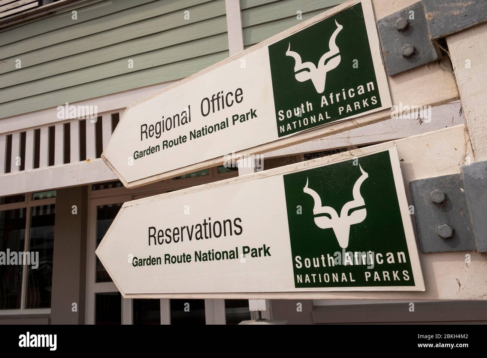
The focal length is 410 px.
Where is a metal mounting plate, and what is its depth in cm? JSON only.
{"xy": [442, 215], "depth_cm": 56.0}
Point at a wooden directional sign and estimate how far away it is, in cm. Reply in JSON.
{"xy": [271, 234], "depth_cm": 72.2}
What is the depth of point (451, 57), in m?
0.572
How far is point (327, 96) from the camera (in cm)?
68.6
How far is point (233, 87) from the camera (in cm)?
81.6
